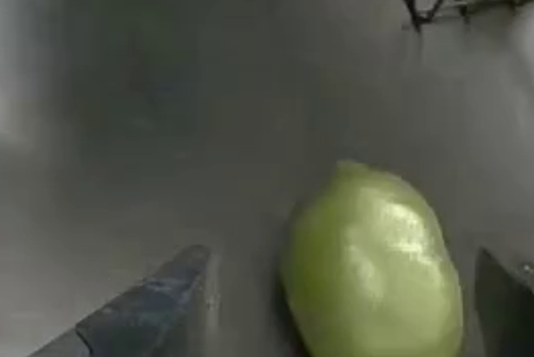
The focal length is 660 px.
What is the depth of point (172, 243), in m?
0.238
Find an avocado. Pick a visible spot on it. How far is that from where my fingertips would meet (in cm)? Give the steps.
Where the fingertips would meet: at (364, 279), depth ~ 10.9 cm
Avocado: at (369, 304), depth ~ 19.7 cm
Ahead = object depth - fingertip depth = 19.7 - 10.9 = 8.8 cm
Right of the fingertips ~ 1.0 cm
Down from the fingertips ~ 2.3 cm
Distance = sqrt(ahead**2 + right**2 + down**2) = sqrt(8.8**2 + 1.0**2 + 2.3**2) = 9.2 cm
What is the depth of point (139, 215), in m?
0.242
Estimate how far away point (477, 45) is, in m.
0.303
